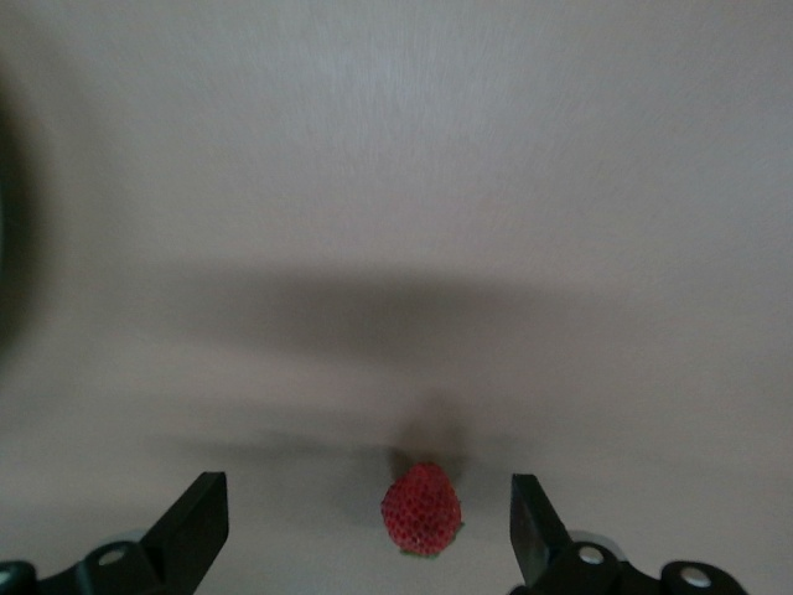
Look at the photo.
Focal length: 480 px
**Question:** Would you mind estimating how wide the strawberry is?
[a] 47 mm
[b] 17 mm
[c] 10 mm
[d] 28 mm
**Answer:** d

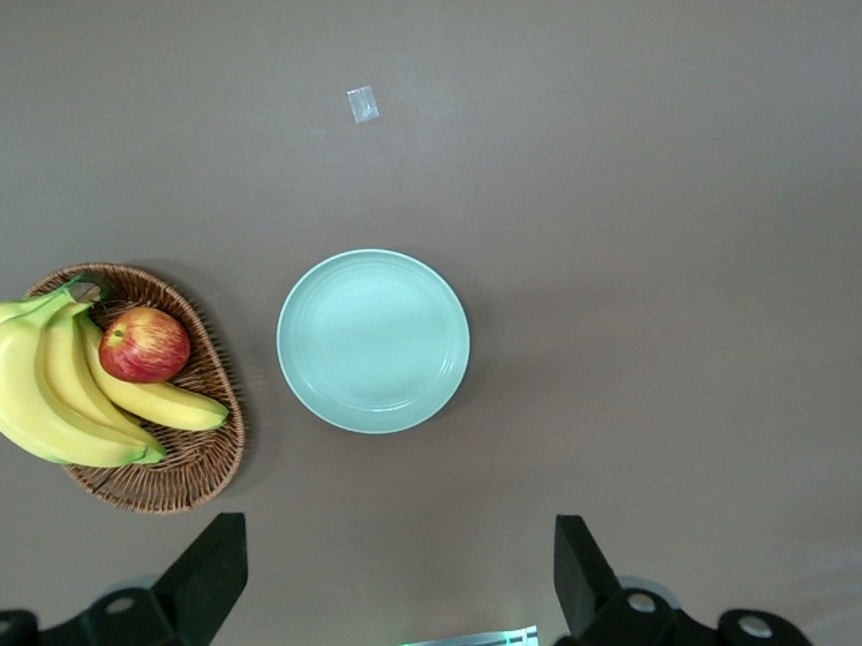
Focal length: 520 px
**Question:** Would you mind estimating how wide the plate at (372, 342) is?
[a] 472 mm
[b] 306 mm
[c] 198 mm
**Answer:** c

